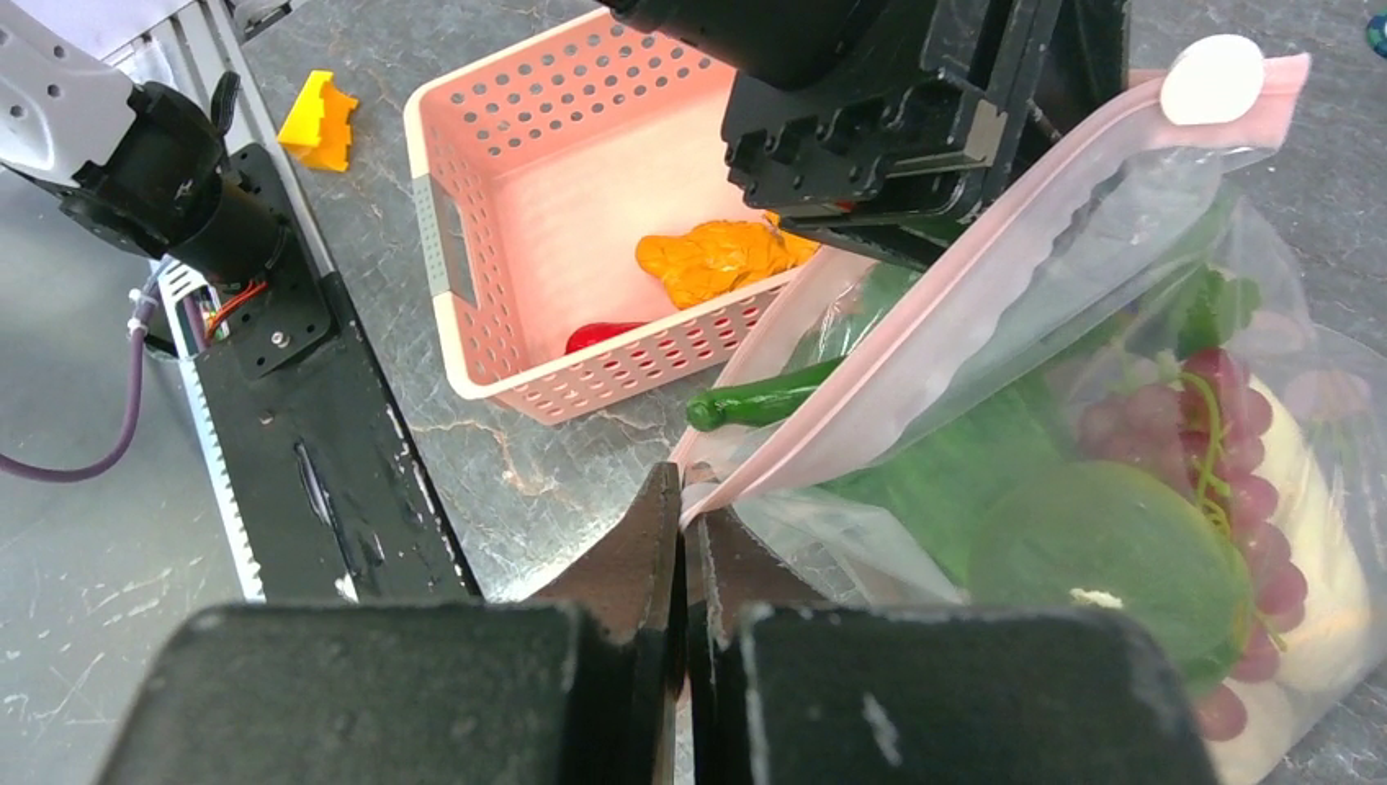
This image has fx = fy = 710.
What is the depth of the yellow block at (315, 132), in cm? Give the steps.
Actual span: about 7.2 cm
Endpoints: (310, 167), (325, 70)
Span in the image = sqrt((325 - 310)^2 + (167 - 70)^2) = 98 px
Distance from the camera = focal length * actual span / span in the image = 710 * 7.2 / 98 = 52.2 cm
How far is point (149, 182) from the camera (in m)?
0.389
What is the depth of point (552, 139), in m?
0.463
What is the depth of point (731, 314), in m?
0.342
